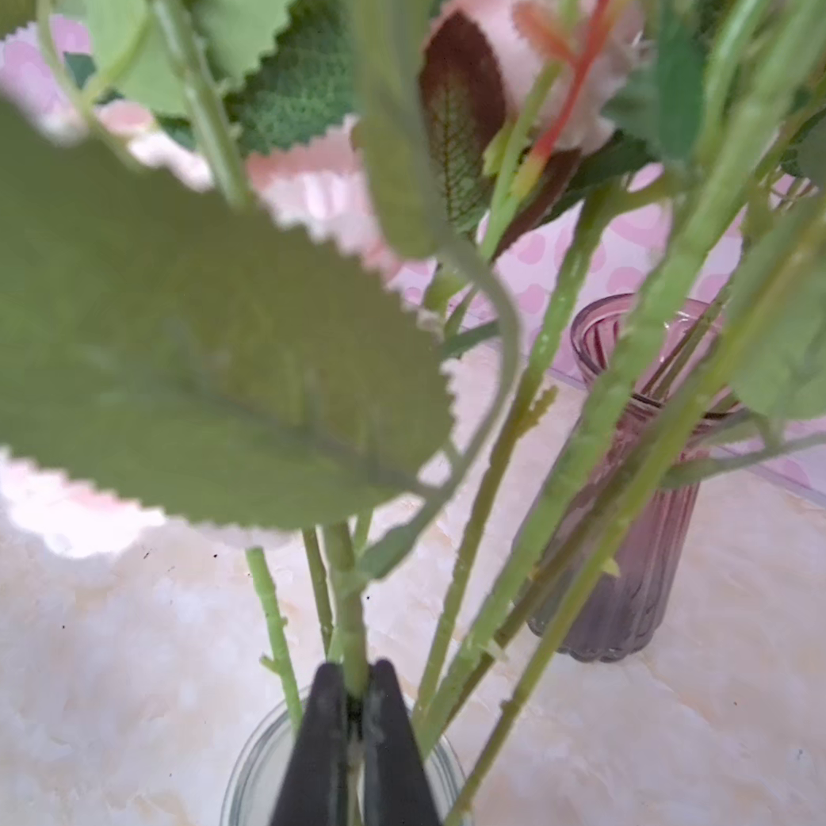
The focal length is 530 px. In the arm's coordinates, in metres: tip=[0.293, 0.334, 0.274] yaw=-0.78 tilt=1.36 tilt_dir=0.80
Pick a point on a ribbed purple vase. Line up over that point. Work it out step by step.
Ribbed purple vase: at (621, 617)
Where the gripper would land: (343, 693)
Offset right in the picture ≈ 0.159 m
Offset up in the picture ≈ 0.126 m
Picture right, in the arm's axes = (cos(yaw), sin(yaw)) = (cos(-0.78), sin(-0.78)) = (0.711, -0.703)
Picture up, in the arm's axes = (-sin(yaw), cos(yaw)) = (0.703, 0.711)
Move = offset right × picture right + offset up × picture up = 0.159 × (0.711, -0.703) + 0.126 × (0.703, 0.711) = (0.202, -0.022) m
Goal = tip + move = (0.293, 0.334) + (0.202, -0.022) = (0.495, 0.312) m
Length of the move = √(0.202² + (-0.022)²) = 0.203 m
Lined up before moving (within 0.02 m)? 0.203 ≥ 0.02, so no
